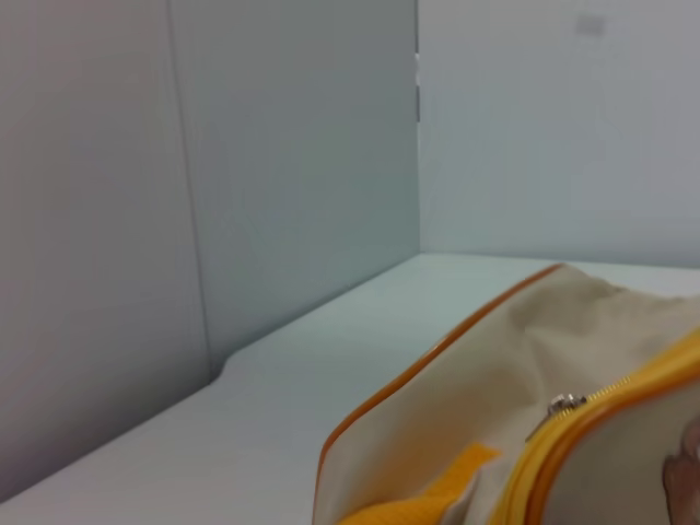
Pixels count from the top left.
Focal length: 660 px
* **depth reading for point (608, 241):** 82.6cm
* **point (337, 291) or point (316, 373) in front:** Point (316, 373)
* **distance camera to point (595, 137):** 80.5cm
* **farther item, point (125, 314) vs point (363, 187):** Point (363, 187)
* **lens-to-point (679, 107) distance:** 75.6cm
